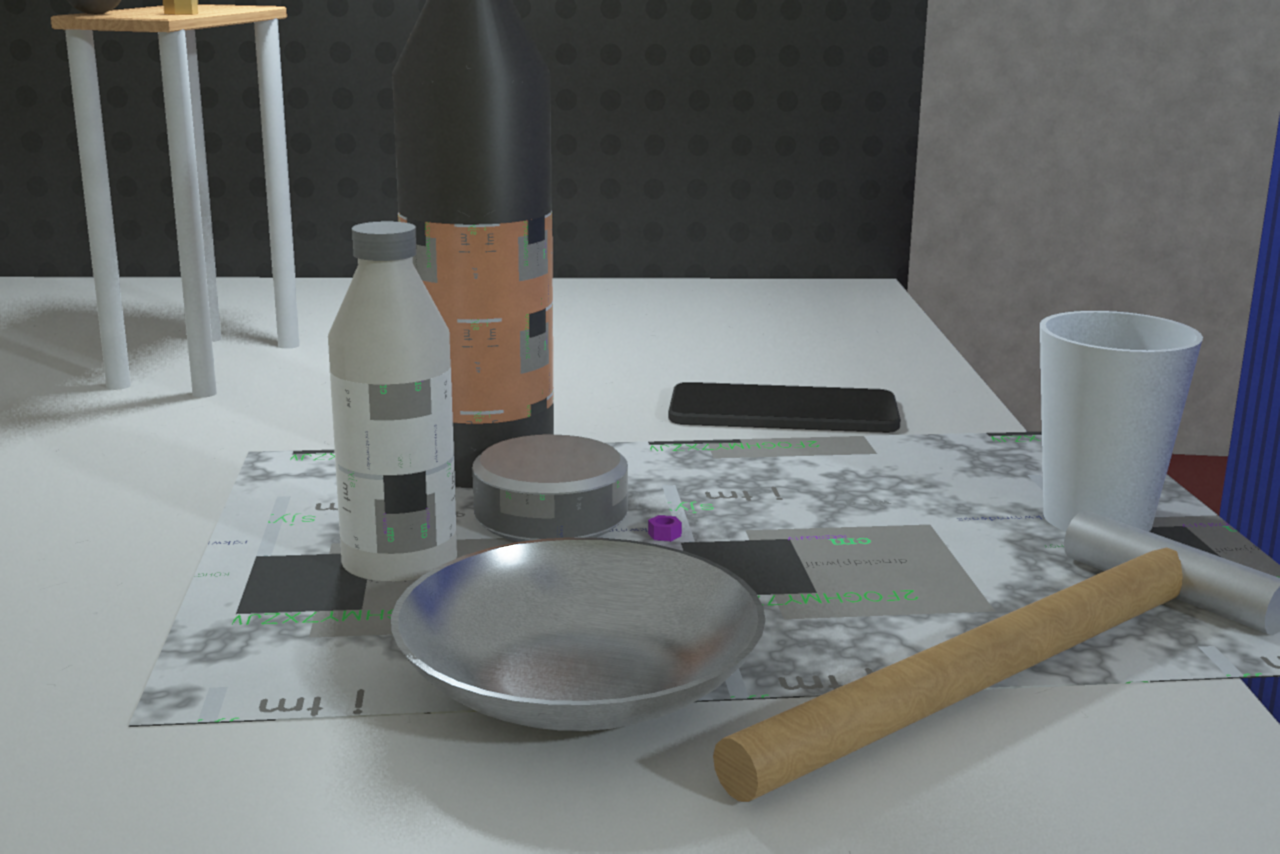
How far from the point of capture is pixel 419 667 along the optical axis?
1.888ft

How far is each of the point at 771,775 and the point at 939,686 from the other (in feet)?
0.31

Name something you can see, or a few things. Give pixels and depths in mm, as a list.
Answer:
- hammer (998, 650): 620 mm
- phone (784, 407): 974 mm

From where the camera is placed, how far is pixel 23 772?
1.848 feet

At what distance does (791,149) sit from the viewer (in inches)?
52.24

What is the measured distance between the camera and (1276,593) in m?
0.67

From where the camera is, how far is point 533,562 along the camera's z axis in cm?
68.9

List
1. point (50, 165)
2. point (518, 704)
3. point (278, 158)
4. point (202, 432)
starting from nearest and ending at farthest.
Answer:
point (518, 704) < point (202, 432) < point (278, 158) < point (50, 165)

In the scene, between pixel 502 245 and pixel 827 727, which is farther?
pixel 502 245

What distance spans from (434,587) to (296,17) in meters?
0.78

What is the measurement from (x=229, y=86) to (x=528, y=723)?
0.90 meters

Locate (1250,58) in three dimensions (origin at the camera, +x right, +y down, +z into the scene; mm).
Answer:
(1346, -812, 3212)

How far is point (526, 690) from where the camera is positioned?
0.62m

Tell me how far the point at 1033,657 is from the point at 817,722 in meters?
0.13

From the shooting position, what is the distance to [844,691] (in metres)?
0.58

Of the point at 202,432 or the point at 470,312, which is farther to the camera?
the point at 202,432

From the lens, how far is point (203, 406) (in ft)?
3.25

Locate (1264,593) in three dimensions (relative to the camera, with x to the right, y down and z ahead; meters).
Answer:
(0.288, 0.077, 0.673)
